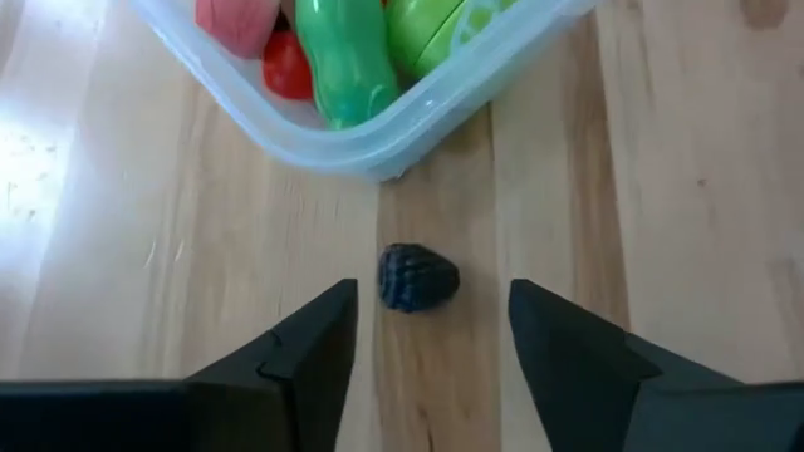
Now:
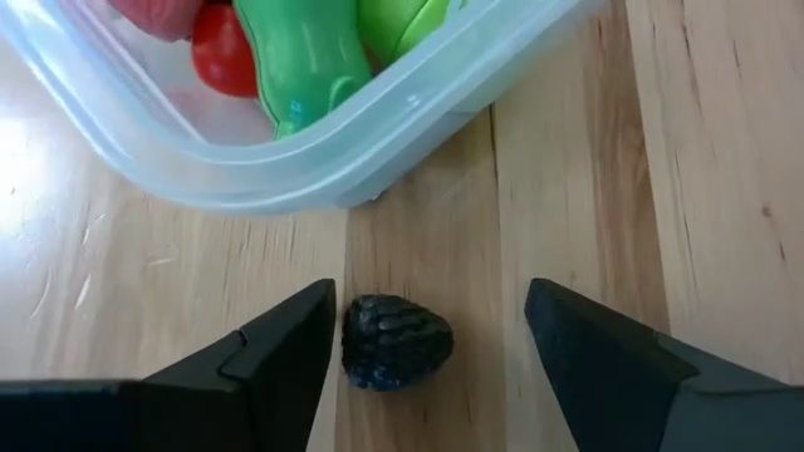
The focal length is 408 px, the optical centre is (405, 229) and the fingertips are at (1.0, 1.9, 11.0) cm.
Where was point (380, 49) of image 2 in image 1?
[404, 62]
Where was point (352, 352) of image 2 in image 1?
[385, 285]
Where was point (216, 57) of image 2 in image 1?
[281, 71]
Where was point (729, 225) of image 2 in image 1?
[672, 193]
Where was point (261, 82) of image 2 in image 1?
[317, 88]
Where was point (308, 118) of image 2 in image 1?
[353, 115]
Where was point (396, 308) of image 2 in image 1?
[417, 251]
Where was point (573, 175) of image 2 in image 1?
[553, 157]
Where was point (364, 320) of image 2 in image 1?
[394, 260]
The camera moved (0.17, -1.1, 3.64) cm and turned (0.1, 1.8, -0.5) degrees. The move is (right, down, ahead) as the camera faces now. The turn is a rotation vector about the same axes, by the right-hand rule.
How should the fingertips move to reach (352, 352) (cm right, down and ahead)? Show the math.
Same point in image 1: (385, 285)
Lens distortion: small
Corrected for the turn = (385, 285) rotated by (-0.1, -1.8, 0.5) degrees = (372, 286)
Shift in y = 286 - 352 = -66 px
Pixels from centre = 286 - 229 = 57 px
Depth = (focal length * move down - pixels from centre * move ahead) / shift = (408 * (-1.1) - 57 * 3.64) / (-66) = (-448.8 - 207.48) / (-66) = -656.28 / (-66) = 9.9 cm
Right of the camera = (x - centre x) * depth / focal length = (352 - 405) * 9.9 / 408 = -1.3 cm
Down from the camera = (y - centre y) * depth / focal length = (352 - 229) * 9.9 / 408 = 3.0 cm
From the fingertips = (right, down, depth) - fingertips = (-1.3, 3.0, 9.9) - (1.0, 1.9, 11.0) = (-2.3, 1.1, -1.1) cm
Between the fingers? maybe
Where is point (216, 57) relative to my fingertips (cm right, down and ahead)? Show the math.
Same point in image 1: (281, 71)
Lens distortion: small
Corrected for the turn = (281, 71) rotated by (-0.1, -1.8, 0.5) degrees = (268, 69)
Shift in x = 268 - 216 = 52 px
Pixels from centre = 268 - 405 = -137 px
Depth = (focal length * move right - pixels from centre * move ahead) / shift = (408 * 0.17 - (-137) * 3.64) / 52 = (69.36 - (-498.68)) / 52 = 568.04 / 52 = 10.9 cm
Right of the camera = (x - centre x) * depth / focal length = (216 - 405) * 10.9 / 408 = -5.0 cm
Down from the camera = (y - centre y) * depth / focal length = (57 - 229) * 10.9 / 408 = -4.6 cm
From the fingertips = (right, down, depth) - fingertips = (-5.0, -4.6, 10.9) - (1.0, 1.9, 11.0) = (-6.0, -6.5, -0.1) cm
Between the fingers? no
